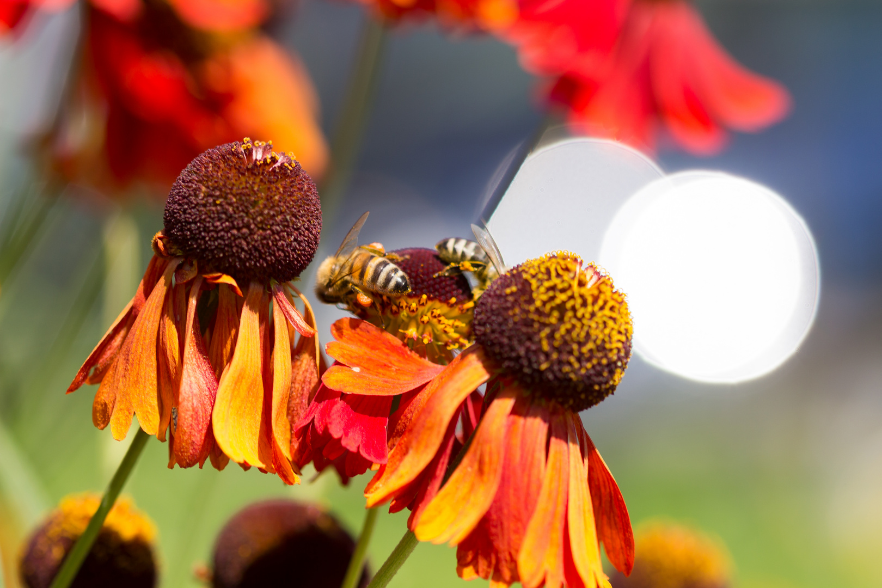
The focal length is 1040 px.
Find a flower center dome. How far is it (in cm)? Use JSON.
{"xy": [557, 330], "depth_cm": 13.8}
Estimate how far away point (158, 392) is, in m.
0.131
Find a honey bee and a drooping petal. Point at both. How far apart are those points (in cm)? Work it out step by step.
Honey bee: pixel (359, 273), depth ≈ 15.3 cm
Drooping petal: pixel (194, 391), depth ≈ 12.9 cm
Offset in the image plane ≈ 2.4 cm
Depth offset = 15.3 − 12.9 = 2.4 cm
Total distance = √(offset in the image plane² + depth offset²) = √(2.4² + 2.4²) = 3.4 cm
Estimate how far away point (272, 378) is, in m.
0.138
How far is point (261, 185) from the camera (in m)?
0.134
